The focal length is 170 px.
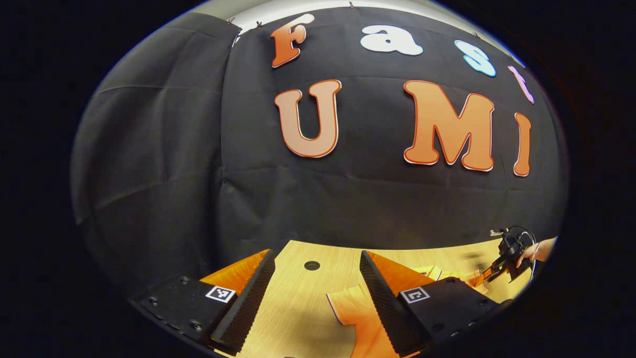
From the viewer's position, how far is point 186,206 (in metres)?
0.50

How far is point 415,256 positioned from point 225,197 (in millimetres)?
874

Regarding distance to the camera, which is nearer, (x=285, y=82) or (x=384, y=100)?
(x=384, y=100)

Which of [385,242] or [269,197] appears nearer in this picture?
[385,242]

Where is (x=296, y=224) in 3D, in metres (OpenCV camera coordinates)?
(-0.098, 0.235, 0.723)

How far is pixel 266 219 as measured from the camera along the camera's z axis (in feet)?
2.40

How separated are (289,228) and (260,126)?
0.54 metres

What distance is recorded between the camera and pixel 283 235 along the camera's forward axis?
2.429 ft

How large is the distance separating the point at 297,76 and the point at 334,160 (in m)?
0.42

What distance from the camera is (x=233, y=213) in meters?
0.70

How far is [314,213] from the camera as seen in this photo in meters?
0.68

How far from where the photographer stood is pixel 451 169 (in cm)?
41.0

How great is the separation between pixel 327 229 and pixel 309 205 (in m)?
0.14

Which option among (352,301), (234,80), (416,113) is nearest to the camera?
(352,301)

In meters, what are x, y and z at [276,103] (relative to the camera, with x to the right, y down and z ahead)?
(-0.179, -0.371, 0.636)

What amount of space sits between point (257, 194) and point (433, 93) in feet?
2.69

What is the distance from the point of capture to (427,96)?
1.247 feet

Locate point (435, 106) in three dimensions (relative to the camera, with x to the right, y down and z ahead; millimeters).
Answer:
(367, -259, 379)

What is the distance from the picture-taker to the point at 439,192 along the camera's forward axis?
450 millimetres

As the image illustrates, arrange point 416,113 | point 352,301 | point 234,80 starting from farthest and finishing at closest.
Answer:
point 234,80, point 416,113, point 352,301

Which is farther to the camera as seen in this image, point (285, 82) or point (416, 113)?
point (285, 82)

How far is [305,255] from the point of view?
59.3cm

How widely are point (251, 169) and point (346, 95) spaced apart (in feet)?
1.67
